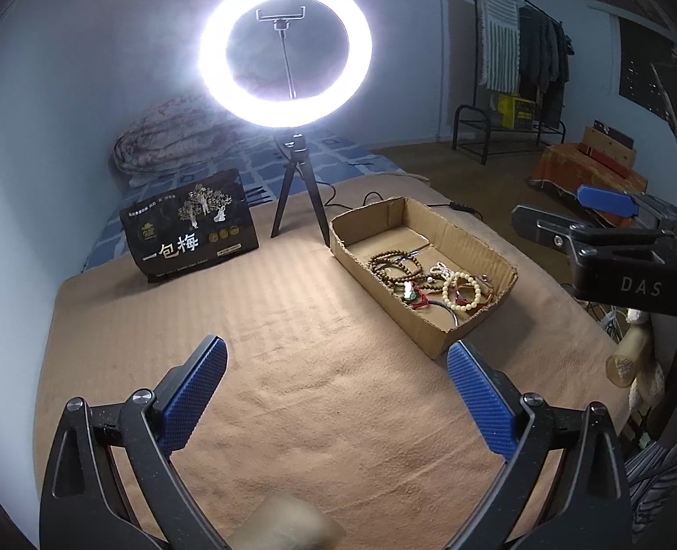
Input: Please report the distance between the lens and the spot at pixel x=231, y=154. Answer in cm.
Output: Estimated at 102.2 cm.
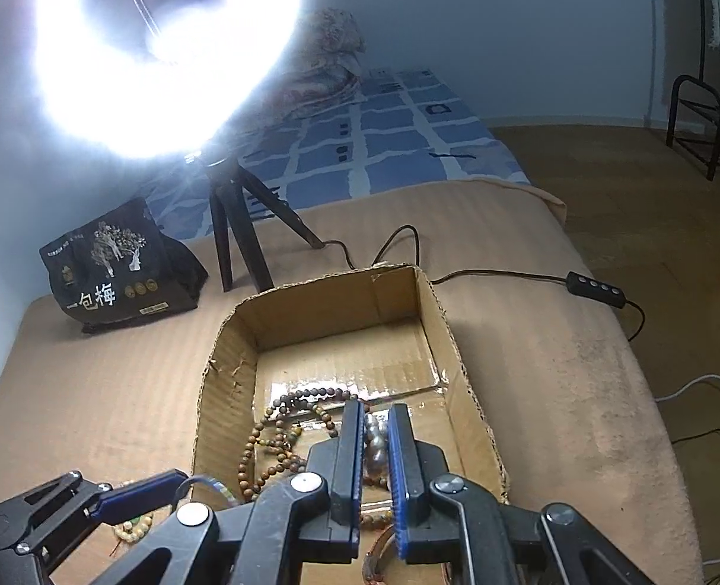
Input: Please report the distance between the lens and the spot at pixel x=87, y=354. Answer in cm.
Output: Estimated at 41.6 cm.
